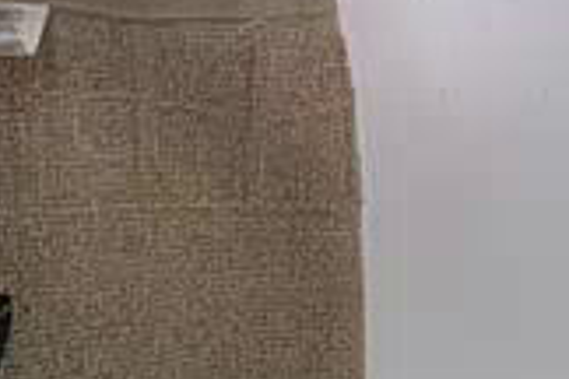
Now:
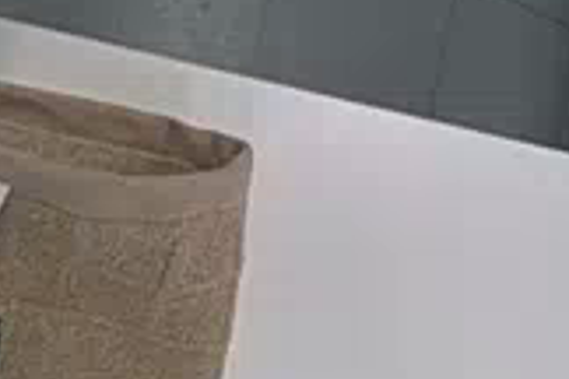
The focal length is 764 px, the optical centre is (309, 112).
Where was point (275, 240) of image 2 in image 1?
[380, 86]
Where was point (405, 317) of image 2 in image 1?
[556, 158]
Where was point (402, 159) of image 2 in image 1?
out of view
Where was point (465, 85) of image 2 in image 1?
hidden
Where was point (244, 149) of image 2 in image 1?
out of view
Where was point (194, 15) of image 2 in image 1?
hidden
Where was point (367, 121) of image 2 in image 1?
out of view
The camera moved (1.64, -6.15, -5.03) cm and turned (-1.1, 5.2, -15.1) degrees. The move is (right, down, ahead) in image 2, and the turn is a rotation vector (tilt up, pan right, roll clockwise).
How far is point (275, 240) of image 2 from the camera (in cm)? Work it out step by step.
Match in image 1: (380, 86)
Lens distortion: small
With the camera's turn undone = (380, 86) rotated by (1.1, -5.2, 15.1) degrees = (317, 82)
Parallax in y = 82 - 240 = -158 px
Pixels from centre = 82 - 112 = -30 px
Depth = (focal length * move down - pixels from centre * move ahead) / parallax = (764 * (-6.15) - (-30) * (-5.03)) / (-158) = (-4698.6 - 150.9) / (-158) = -4849.5 / (-158) = 30.7 cm
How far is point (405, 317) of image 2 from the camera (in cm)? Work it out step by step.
Match in image 1: (556, 158)
Lens distortion: small
With the camera's turn undone = (556, 158) rotated by (1.1, -5.2, 15.1) degrees = (464, 195)
Parallax in y = 195 - 317 = -122 px
Pixels from centre = 195 - 112 = 83 px
Depth = (focal length * move down - pixels from centre * move ahead) / parallax = (764 * (-6.15) - 83 * (-5.03)) / (-122) = (-4698.6 - (-417.49)) / (-122) = -4281.11 / (-122) = 35.1 cm
